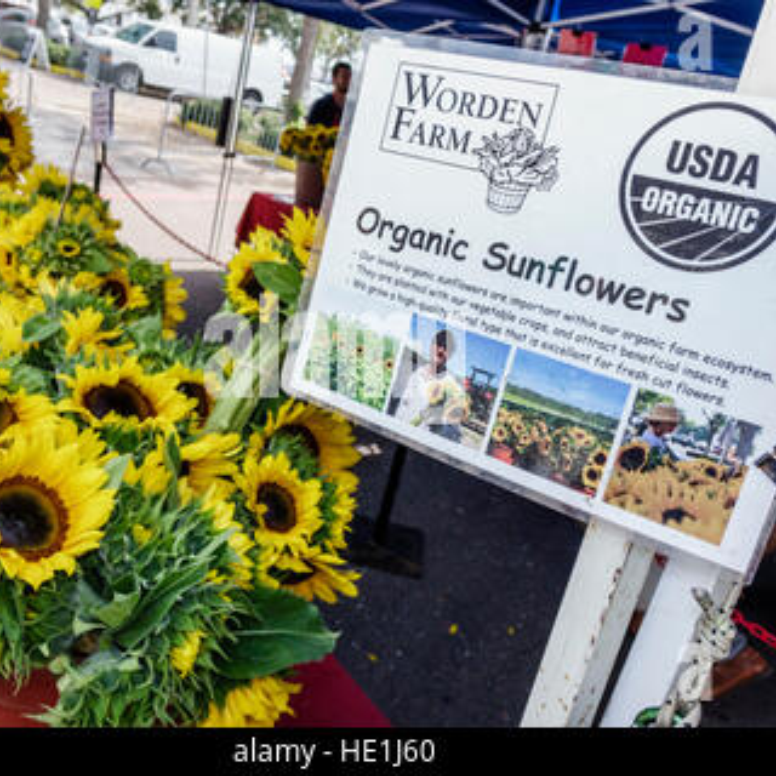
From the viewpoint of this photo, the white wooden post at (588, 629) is 828mm away.
